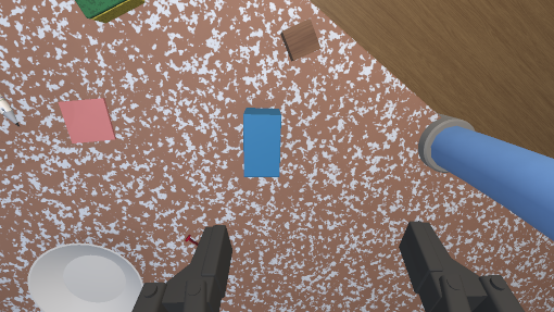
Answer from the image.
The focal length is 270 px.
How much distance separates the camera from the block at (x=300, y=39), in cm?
34.5 centimeters
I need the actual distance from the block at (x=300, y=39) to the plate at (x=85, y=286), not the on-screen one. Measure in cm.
53.2 centimeters
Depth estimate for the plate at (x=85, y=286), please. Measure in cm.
48.8 centimeters
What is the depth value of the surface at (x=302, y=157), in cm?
43.5 centimeters
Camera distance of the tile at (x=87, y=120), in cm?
40.2 centimeters
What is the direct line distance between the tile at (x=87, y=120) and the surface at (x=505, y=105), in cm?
157.6 centimeters
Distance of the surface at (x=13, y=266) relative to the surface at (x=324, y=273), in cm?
52.0 centimeters
